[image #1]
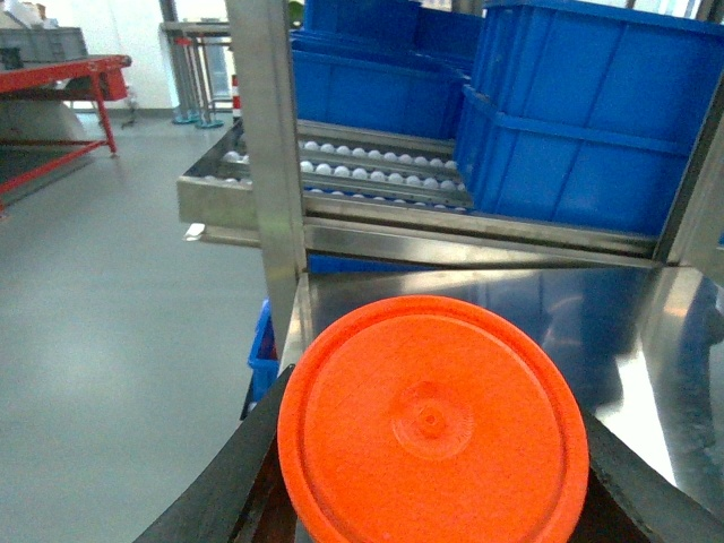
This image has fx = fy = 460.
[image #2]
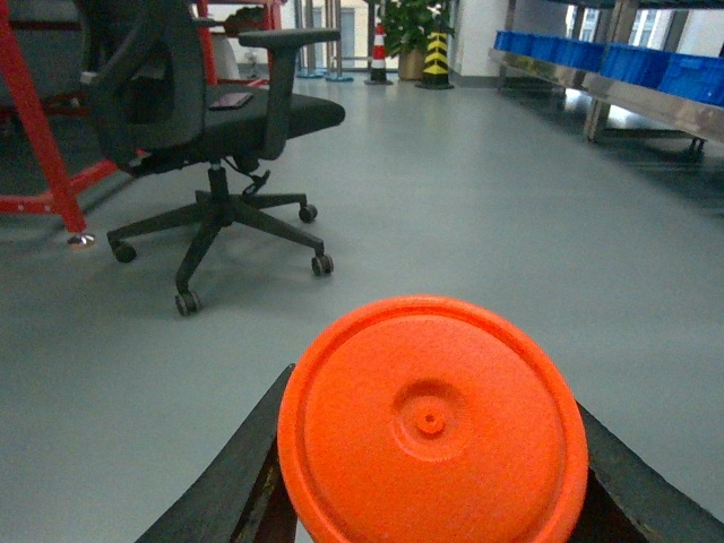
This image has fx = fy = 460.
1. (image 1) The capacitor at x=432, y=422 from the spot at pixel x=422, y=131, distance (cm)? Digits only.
116.7
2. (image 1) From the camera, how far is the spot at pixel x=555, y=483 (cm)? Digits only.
6.4
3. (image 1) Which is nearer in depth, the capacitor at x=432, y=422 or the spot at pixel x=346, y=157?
capacitor at x=432, y=422
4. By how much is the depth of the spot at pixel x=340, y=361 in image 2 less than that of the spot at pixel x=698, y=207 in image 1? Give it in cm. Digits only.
58.6
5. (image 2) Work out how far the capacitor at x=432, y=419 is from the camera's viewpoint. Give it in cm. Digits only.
6.5
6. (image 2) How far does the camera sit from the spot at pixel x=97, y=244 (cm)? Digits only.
142.4
